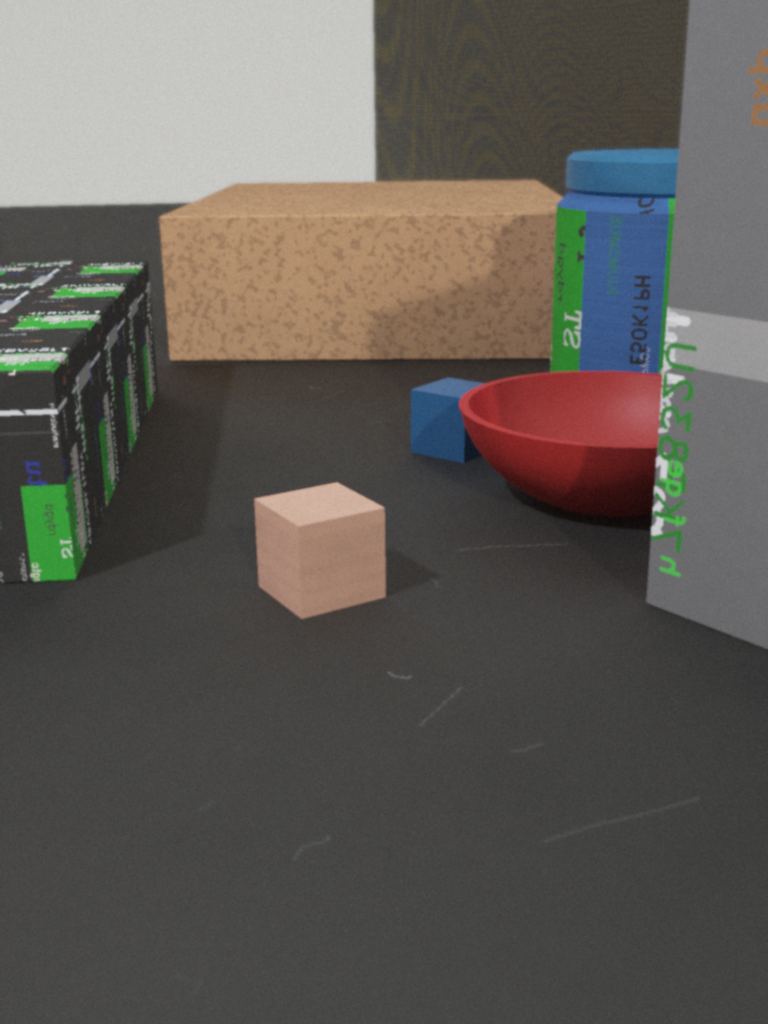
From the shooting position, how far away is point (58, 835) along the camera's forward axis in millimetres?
206

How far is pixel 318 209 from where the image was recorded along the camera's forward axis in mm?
586

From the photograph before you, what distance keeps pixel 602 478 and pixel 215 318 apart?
0.980 feet

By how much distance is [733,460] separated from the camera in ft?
0.874

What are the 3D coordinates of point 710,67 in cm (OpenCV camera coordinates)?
(7.1, -9.6, 24.8)

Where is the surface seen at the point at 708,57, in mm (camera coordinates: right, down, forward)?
(70, -98, 248)

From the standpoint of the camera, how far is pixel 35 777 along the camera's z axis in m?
0.224

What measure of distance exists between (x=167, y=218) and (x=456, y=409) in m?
0.225

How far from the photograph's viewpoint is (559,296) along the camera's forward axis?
0.469 meters

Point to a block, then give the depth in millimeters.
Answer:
[320, 548], 288 millimeters

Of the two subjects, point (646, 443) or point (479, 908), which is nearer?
point (479, 908)

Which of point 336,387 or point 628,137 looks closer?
point 336,387

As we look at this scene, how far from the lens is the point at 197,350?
58.1 cm

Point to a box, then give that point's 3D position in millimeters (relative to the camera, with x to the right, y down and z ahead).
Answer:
(362, 271), at (-11, -119, 566)

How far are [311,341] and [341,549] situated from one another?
303 millimetres

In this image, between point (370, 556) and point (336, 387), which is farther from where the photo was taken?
point (336, 387)

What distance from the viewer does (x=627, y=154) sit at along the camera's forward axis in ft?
1.467

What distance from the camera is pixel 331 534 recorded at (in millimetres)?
289

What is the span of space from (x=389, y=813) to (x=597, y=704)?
0.060 metres
